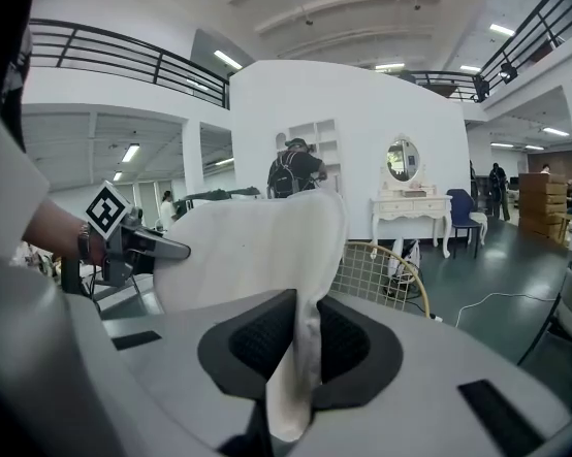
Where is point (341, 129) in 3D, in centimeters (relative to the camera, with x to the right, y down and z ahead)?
(72.6, -134.9, 180.4)

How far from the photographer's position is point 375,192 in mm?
1846

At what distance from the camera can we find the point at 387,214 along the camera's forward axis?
1532mm

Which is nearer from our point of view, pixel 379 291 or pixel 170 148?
pixel 379 291

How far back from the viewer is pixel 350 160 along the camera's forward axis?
1876mm

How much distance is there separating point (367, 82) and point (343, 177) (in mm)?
1441

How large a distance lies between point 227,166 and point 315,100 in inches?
171.69

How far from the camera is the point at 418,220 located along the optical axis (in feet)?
5.442

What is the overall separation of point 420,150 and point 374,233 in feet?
4.177

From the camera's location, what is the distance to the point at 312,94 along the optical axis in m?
1.818

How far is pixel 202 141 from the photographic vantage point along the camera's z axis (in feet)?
11.549

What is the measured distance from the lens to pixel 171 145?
10.781 ft

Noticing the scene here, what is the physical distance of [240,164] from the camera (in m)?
2.772

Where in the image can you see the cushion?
(300, 369)

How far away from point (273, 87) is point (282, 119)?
26.34 inches

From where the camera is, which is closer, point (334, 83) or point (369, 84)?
point (369, 84)

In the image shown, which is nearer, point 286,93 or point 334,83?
point 334,83

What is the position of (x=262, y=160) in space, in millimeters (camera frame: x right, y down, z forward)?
(-407, -1134, 2492)
